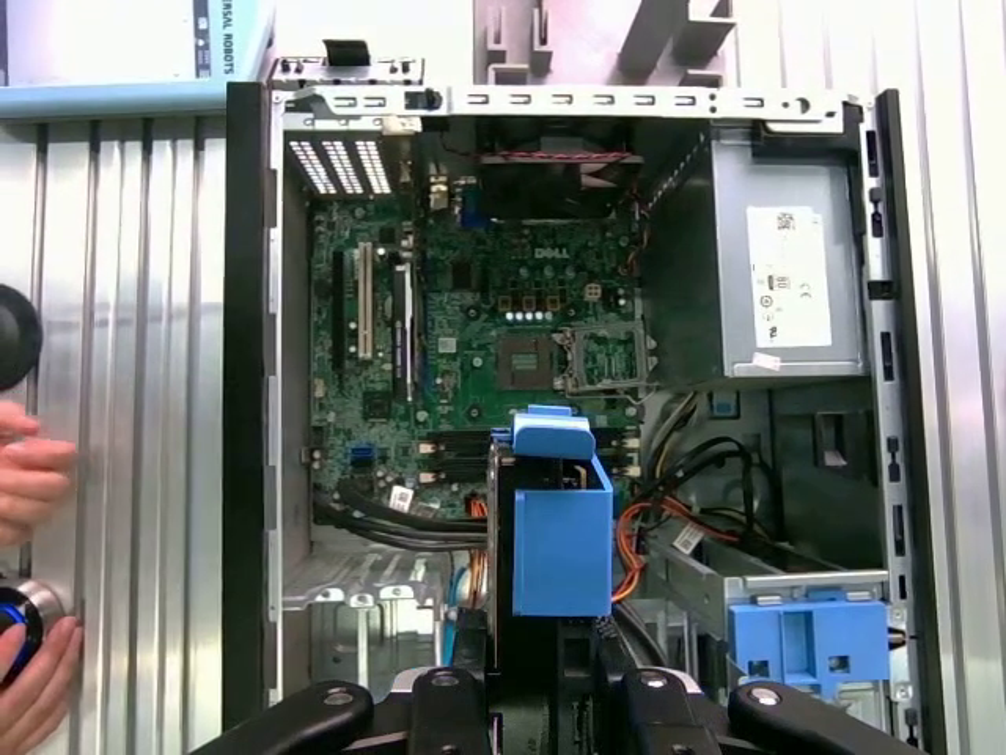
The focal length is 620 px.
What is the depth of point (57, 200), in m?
0.476
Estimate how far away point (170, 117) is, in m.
0.484
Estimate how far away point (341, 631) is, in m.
0.459
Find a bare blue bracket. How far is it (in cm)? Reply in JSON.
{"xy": [811, 647], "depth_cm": 31.4}
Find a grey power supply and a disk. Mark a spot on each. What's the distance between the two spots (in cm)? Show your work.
Grey power supply: pixel (785, 268), depth ~ 33.9 cm
Disk: pixel (558, 527), depth ~ 12.7 cm
Difference across the image ~ 17.1 cm
Depth difference = 33.9 - 12.7 = 21.2 cm
Straight-line distance = sqrt(difference across the image**2 + depth difference**2) = sqrt(17.1**2 + 21.2**2) = 27.2 cm
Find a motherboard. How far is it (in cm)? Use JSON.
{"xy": [519, 313], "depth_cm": 46.3}
